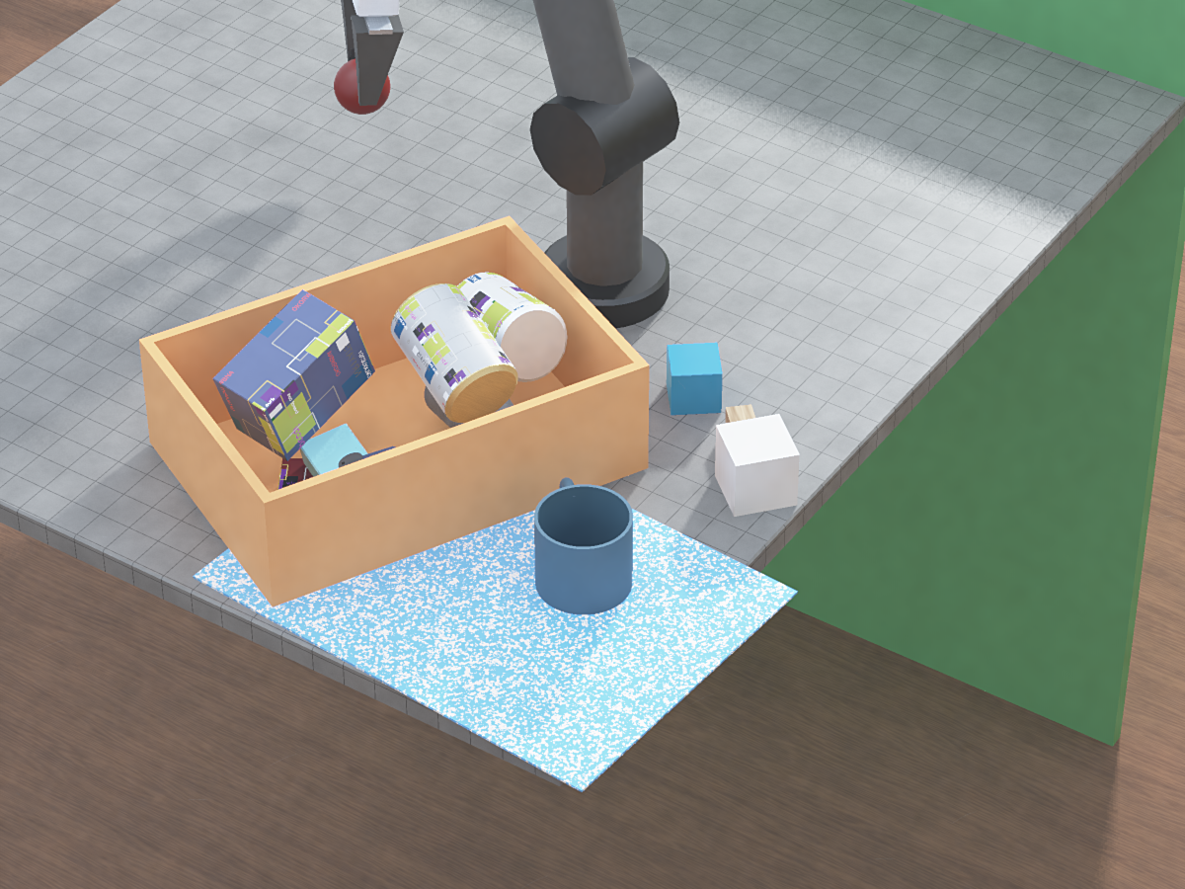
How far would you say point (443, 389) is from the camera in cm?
313.4

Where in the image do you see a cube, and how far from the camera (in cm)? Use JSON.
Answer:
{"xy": [756, 465], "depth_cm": 316.6}

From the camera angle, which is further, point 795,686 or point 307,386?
point 795,686

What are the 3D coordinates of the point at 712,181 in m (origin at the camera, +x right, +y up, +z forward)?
(0.121, 0.266, 3.596)

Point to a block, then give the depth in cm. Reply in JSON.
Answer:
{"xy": [694, 378], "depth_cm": 328.2}

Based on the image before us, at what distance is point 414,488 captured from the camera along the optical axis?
3.11 metres

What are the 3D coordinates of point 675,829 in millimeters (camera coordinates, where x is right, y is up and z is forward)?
(99, -455, 4202)

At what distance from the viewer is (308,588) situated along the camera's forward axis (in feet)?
10.21

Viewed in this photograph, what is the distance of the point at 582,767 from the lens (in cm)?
295.0

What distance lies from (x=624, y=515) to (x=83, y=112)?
0.91 m

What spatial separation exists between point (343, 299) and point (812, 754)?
4.062ft

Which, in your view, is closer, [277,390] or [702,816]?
[277,390]

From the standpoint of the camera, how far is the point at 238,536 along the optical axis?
3.12 meters

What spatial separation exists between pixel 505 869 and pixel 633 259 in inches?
40.17

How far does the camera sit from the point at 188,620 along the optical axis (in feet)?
14.71

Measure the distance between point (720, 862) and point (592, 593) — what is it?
115.0 centimetres

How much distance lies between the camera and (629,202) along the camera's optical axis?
3.35m

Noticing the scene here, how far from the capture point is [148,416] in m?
3.25

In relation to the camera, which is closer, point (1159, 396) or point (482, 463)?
point (482, 463)
